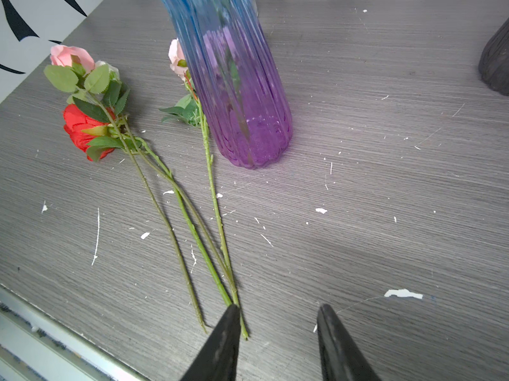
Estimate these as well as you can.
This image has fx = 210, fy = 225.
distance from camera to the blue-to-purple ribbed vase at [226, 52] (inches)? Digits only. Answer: 7.3
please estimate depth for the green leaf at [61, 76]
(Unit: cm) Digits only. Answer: 33.8
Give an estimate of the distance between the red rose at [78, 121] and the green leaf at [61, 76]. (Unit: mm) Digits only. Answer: 86
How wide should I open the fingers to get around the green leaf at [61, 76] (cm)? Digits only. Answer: 4.9
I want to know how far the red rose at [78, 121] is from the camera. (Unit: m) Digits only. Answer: 0.321
